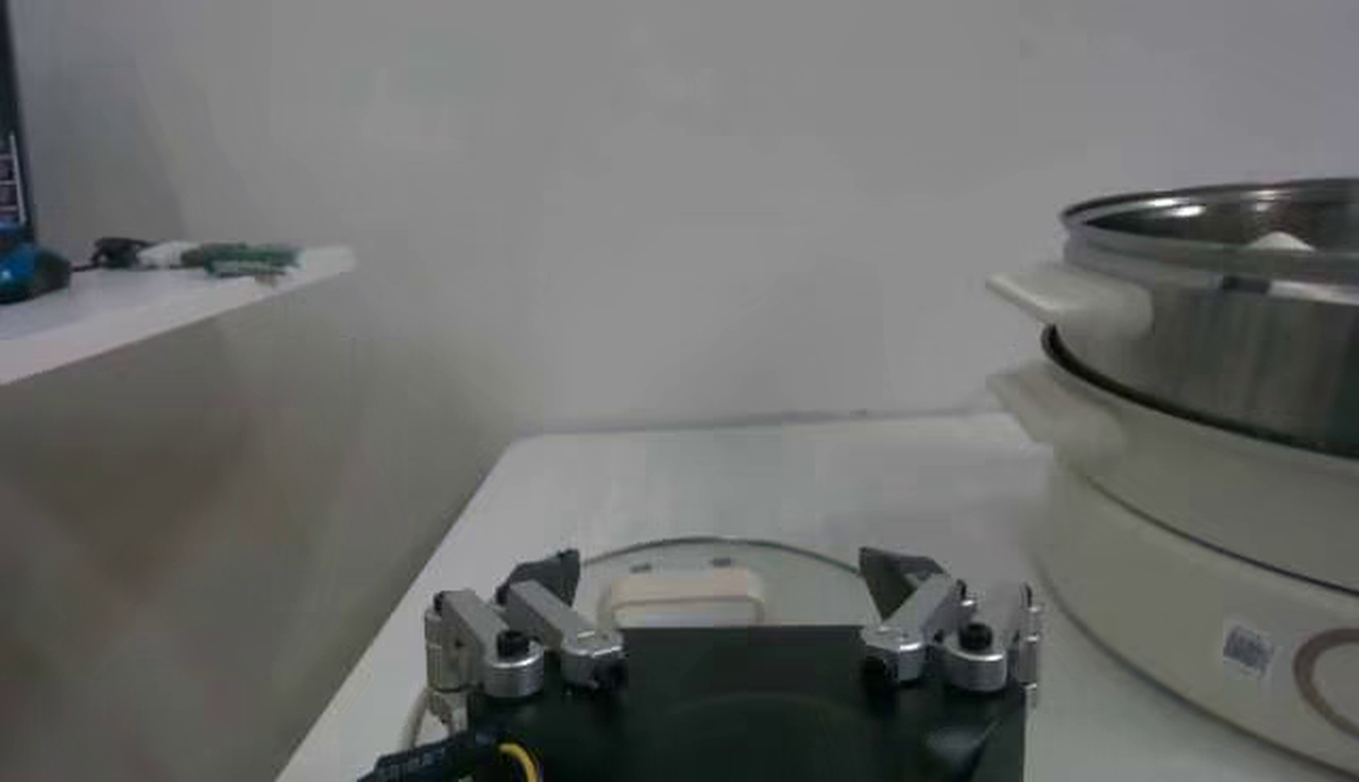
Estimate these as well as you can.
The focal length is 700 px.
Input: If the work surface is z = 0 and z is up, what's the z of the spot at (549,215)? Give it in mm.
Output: 214
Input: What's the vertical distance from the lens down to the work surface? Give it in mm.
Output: 271
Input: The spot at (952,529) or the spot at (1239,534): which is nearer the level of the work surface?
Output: spot at (952,529)
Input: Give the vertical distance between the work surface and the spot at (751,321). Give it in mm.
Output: 101
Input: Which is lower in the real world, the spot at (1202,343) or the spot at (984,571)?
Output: spot at (984,571)
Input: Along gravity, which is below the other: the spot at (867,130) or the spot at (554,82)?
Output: spot at (867,130)
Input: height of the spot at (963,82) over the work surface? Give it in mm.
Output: 297
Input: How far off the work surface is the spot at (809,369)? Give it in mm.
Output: 50
